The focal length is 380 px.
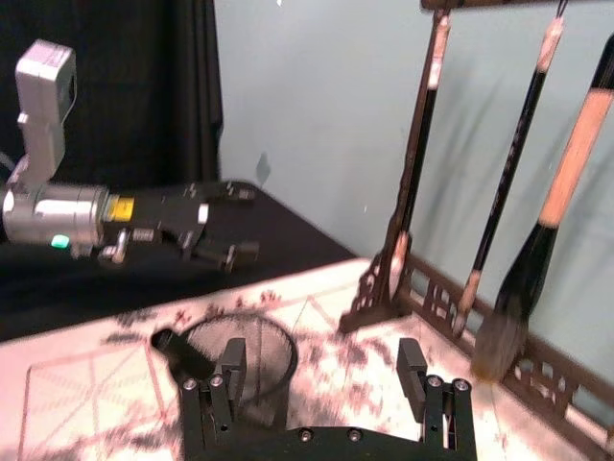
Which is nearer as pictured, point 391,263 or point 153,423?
point 153,423

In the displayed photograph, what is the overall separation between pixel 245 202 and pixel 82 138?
1.814 feet

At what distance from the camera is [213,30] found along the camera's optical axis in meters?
0.81

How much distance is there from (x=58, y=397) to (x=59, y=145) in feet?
0.70

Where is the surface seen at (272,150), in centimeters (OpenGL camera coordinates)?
(-7.1, 16.3, -75.7)

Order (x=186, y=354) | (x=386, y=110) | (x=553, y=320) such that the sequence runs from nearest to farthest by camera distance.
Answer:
(x=186, y=354) < (x=553, y=320) < (x=386, y=110)

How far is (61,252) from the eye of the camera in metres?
0.52

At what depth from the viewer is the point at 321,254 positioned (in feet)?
1.97

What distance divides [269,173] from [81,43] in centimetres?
42.9

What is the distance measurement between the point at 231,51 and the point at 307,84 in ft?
0.92

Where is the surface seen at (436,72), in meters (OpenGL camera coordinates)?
(0.106, 0.132, -0.310)

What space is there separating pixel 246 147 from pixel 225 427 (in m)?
0.77

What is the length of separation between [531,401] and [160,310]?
376mm

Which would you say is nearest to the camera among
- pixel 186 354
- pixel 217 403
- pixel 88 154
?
pixel 217 403

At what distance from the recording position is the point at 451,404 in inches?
5.13

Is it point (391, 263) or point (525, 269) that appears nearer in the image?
point (525, 269)

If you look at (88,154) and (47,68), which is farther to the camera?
(88,154)

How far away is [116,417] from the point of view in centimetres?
31.3

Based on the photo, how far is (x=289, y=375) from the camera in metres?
0.25

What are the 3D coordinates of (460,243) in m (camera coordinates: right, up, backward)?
(0.186, -0.015, -0.457)

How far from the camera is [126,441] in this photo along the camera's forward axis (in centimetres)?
29.6

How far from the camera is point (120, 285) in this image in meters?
0.47

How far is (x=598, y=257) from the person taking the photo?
33.9 centimetres
